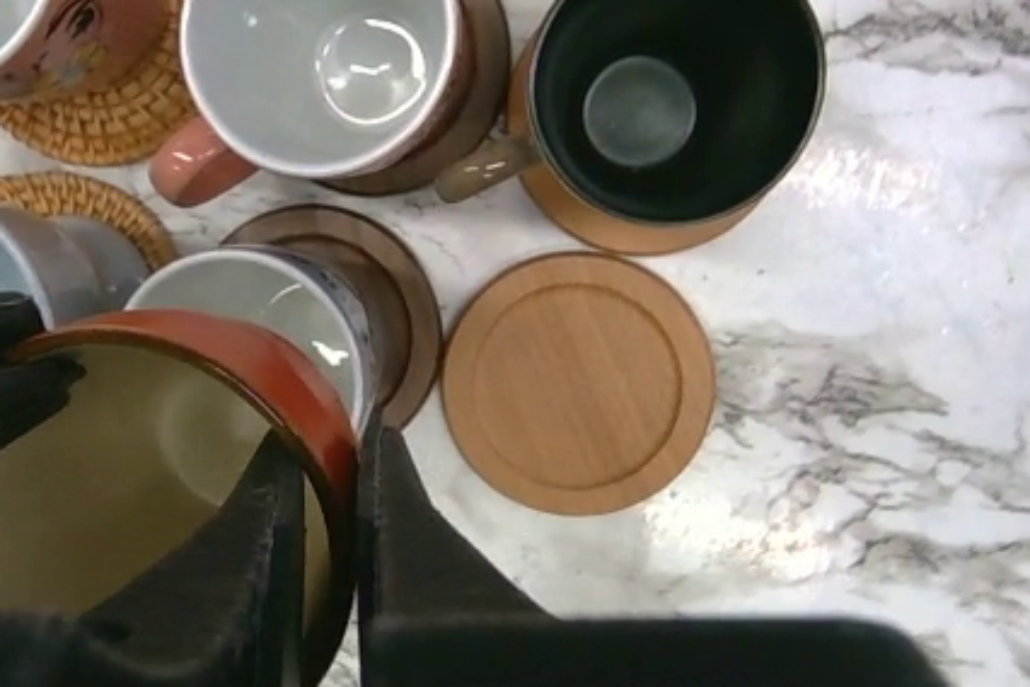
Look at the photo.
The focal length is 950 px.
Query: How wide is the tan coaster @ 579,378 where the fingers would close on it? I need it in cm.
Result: Roughly 8.9 centimeters.
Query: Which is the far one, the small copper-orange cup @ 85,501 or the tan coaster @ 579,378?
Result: The tan coaster is deeper.
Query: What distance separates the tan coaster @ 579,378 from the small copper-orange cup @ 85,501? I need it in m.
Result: My estimate is 0.195 meters.
